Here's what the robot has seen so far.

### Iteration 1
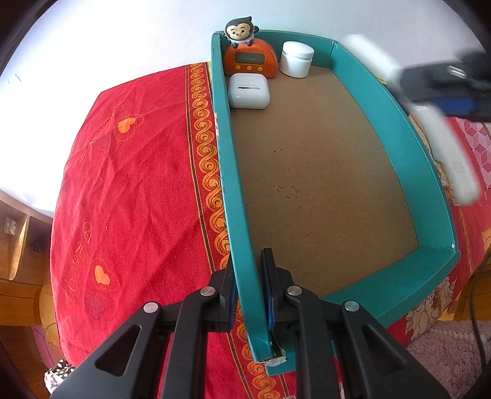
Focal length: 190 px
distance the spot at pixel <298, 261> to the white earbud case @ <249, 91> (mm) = 175
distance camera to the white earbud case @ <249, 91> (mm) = 174
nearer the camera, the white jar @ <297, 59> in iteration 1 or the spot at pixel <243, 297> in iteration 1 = spot at pixel <243, 297> in iteration 1
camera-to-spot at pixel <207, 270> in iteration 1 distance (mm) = 139

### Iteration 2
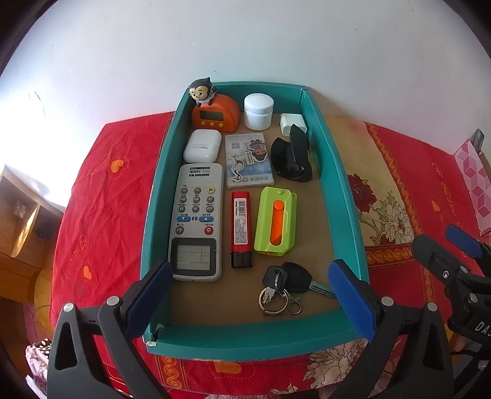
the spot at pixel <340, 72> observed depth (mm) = 239
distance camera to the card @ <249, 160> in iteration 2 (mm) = 257
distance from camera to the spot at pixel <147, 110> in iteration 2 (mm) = 301
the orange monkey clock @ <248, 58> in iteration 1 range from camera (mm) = 184
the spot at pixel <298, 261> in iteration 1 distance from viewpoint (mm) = 144
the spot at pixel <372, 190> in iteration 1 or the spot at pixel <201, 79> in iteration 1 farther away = spot at pixel <201, 79> in iteration 1
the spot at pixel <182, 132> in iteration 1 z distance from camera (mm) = 182
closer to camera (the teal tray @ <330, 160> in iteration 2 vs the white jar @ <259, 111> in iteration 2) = teal tray
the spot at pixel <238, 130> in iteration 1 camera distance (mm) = 183
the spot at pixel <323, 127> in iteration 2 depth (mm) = 217
